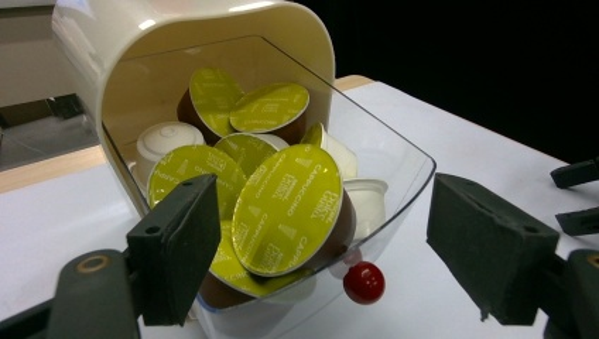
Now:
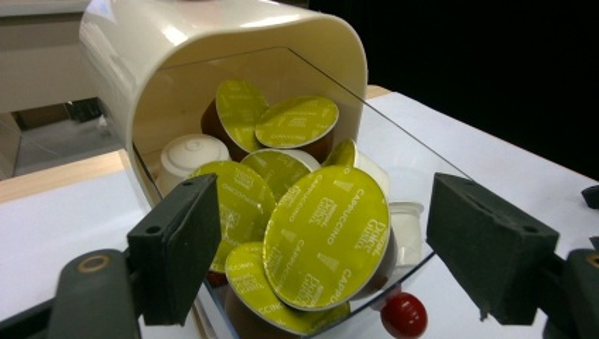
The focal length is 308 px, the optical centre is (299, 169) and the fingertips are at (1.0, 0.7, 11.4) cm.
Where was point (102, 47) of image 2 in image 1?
[78, 41]
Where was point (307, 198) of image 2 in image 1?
[272, 176]
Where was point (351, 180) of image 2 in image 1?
[310, 156]
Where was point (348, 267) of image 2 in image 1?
[304, 235]
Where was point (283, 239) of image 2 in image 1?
[249, 214]
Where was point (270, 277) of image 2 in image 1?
[237, 250]
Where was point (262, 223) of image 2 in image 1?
[233, 203]
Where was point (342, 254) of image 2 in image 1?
[300, 224]
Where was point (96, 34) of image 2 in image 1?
[73, 29]
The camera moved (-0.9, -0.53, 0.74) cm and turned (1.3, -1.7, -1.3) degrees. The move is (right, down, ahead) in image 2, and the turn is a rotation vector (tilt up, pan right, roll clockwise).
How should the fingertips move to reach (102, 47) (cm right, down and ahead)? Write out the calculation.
In image 1: (78, 41)
Lens distortion: small
With the camera's turn undone = (78, 41) rotated by (-1.3, 1.7, 1.3) degrees = (96, 47)
Parallax in x = 96 - 102 = -6 px, too small to triangulate
Estimated depth: about 15.3 cm
Right of the camera: about -9.9 cm
Down from the camera: about -6.2 cm
Offset = (right, down, depth) - fingertips = (-9.9, -6.2, 15.3) - (1.0, 0.7, 11.4) = (-10.9, -6.9, 3.9) cm
Between the fingers? no
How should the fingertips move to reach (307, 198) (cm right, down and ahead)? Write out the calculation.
In image 1: (272, 176)
Lens distortion: small
With the camera's turn undone = (272, 176) rotated by (-1.3, 1.7, 1.3) degrees = (281, 182)
Parallax in x = 281 - 307 = -26 px
Pixels from centre = 281 - 299 = -18 px
Depth = (focal length * move right - pixels from centre * move ahead) / parallax = (308 * (-0.9) - (-18) * 0.74) / (-26) = (-277.2 - (-13.32)) / (-26) = -263.88 / (-26) = 10.1 cm
Right of the camera = (x - centre x) * depth / focal length = (307 - 299) * 10.1 / 308 = 0.3 cm
Down from the camera = (y - centre y) * depth / focal length = (198 - 169) * 10.1 / 308 = 1.0 cm
Offset = (right, down, depth) - fingertips = (0.3, 1.0, 10.1) - (1.0, 0.7, 11.4) = (-0.7, 0.3, -1.3) cm
Between the fingers? yes
